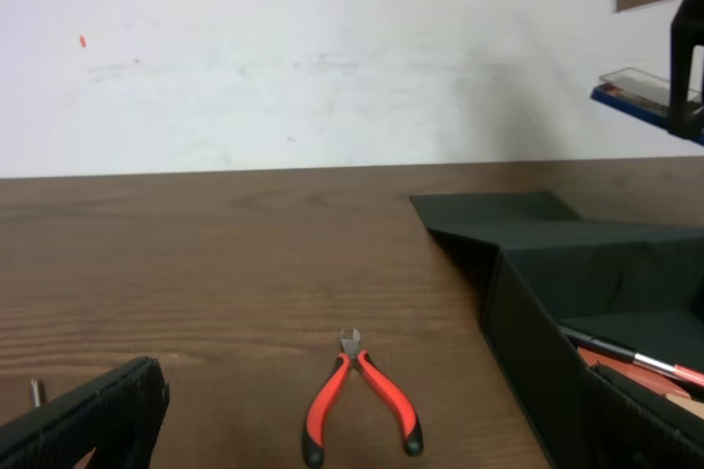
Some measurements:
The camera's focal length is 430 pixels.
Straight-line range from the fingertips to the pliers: 22.9 cm.
